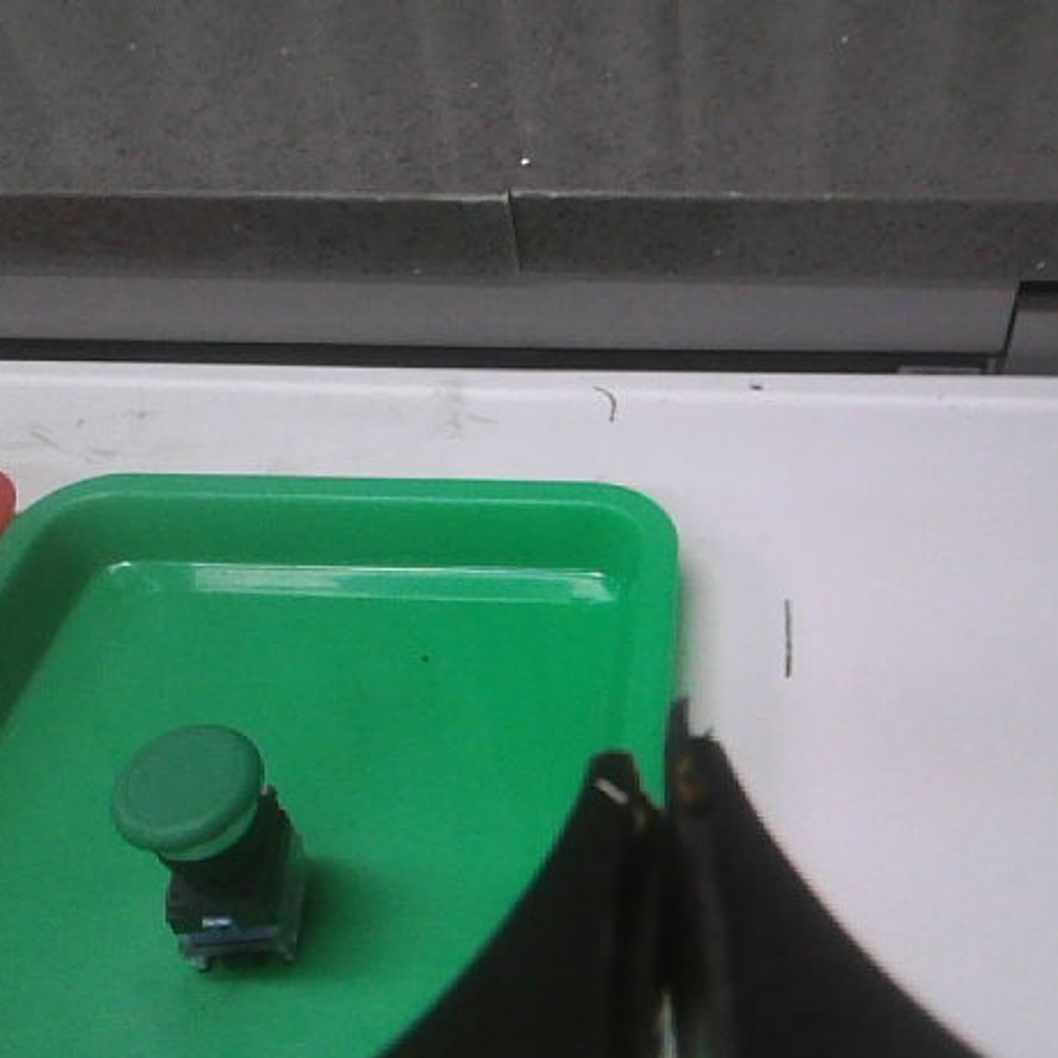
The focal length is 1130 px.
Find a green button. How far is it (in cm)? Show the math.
Pixel: (189, 787)
Opposite edges: (118, 781), (254, 800)
Size in the image = √((254 − 118)² + (800 − 781)²) = 137 px
True size ≈ 3.5 cm
Depth = focal length × true size / size in the image = 1130 × 3.5 / 137 = 28.9 cm
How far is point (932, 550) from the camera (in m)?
0.459
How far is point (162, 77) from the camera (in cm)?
59.2
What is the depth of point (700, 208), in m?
0.488
